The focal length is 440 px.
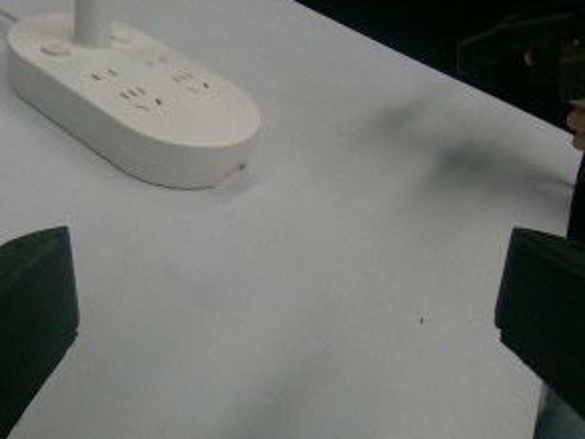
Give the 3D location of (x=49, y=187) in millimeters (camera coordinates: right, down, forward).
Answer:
(-123, -16, 208)

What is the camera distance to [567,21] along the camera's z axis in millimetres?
315

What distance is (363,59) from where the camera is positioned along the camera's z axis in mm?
519

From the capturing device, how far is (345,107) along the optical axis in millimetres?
400

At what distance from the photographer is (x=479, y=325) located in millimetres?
242

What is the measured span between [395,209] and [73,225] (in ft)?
0.660

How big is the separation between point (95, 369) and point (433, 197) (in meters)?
0.258

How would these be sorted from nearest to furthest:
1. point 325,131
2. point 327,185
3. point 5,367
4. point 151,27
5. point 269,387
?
point 5,367
point 269,387
point 327,185
point 325,131
point 151,27

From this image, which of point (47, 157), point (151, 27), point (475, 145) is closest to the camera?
point (47, 157)

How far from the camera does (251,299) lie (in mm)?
202

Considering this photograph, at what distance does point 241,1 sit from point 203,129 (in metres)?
0.381

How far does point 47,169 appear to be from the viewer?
216 mm

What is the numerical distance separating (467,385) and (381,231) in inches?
3.91

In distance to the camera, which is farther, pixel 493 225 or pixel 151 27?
pixel 151 27

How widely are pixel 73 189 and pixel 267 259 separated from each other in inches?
4.19

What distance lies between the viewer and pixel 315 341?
0.646 feet

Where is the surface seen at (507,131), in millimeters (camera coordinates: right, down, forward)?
(226, -94, 483)

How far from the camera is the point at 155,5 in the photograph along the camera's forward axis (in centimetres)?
44.2

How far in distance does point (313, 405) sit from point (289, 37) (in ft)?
1.406

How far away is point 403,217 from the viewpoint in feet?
0.974

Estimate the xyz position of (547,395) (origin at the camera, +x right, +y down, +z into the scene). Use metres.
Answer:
(0.120, 0.084, 0.221)

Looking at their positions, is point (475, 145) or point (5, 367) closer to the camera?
point (5, 367)
